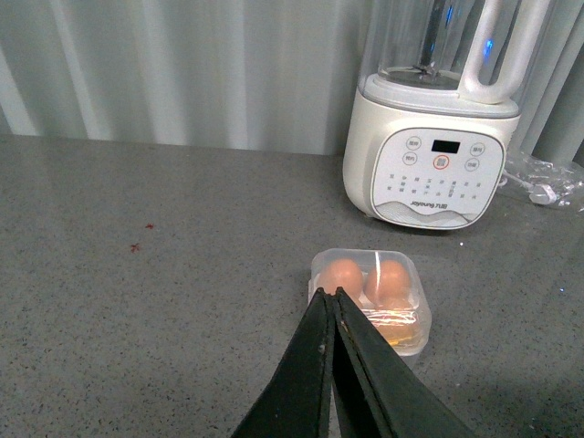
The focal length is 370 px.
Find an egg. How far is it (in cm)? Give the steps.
Position in the image: (386, 285)
Endpoints: (365, 289), (409, 276)
Size in pixels = sqrt((409 - 365)**2 + (289 - 276)**2) = 46 px
Real size ~ 4.2 cm
Depth = focal length * real size / size in pixels = 370 * 4.2 / 46 = 33.8 cm
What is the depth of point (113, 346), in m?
0.316
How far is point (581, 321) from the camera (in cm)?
36.8
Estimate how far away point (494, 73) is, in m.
0.430
